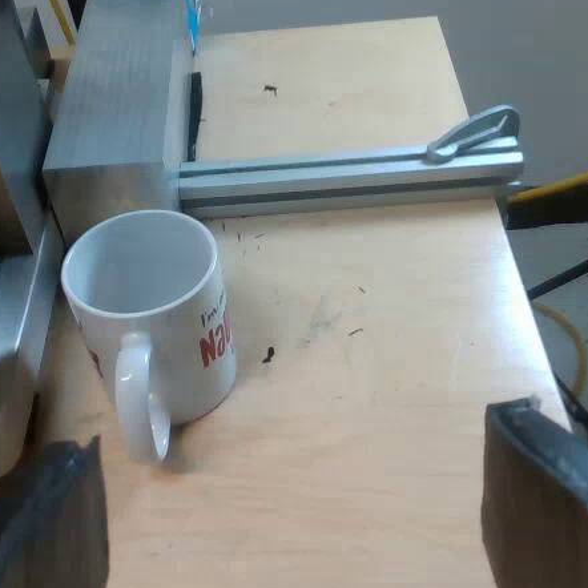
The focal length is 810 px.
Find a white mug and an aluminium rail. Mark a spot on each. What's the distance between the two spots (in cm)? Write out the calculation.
White mug: pixel (156, 325), depth: about 40.1 cm
Aluminium rail: pixel (350, 173), depth: about 56.1 cm
Gap in the image plane: about 15.0 cm
Depth gap = 56.1 - 40.1 = 16.0 cm
Total distance = sqrt(gap in the image plane^2 + depth gap^2) = sqrt(15.0^2 + 16.0^2) = 21.9 cm
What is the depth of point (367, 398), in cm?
46.6
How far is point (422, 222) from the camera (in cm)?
56.5
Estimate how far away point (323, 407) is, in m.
0.464
